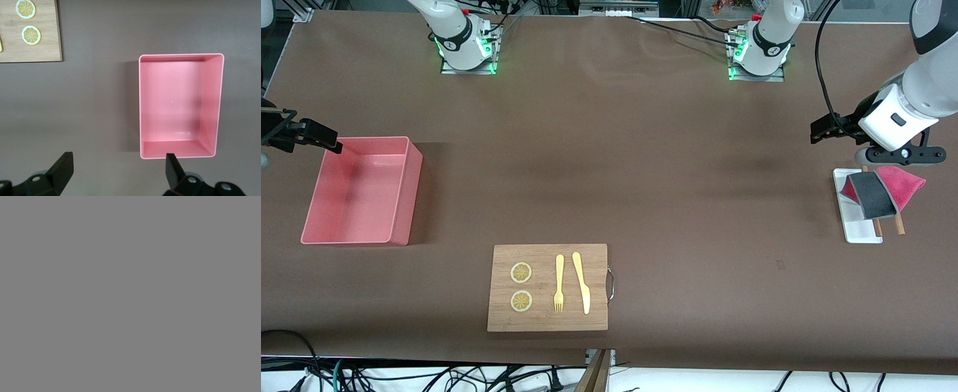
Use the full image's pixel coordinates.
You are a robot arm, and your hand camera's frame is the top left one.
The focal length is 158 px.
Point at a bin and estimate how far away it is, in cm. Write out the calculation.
Pixel: (212, 106)
Opposite edges: (139, 106), (219, 105)
Size in the image = √((219 - 139)² + (106 - 105)²) = 80 px
Real size ≈ 25.8 cm
Depth = focal length × real size / size in the image = 158 × 25.8 / 80 = 51.0 cm
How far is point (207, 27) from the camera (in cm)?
52.1
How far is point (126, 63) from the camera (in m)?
0.543
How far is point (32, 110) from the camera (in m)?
0.574
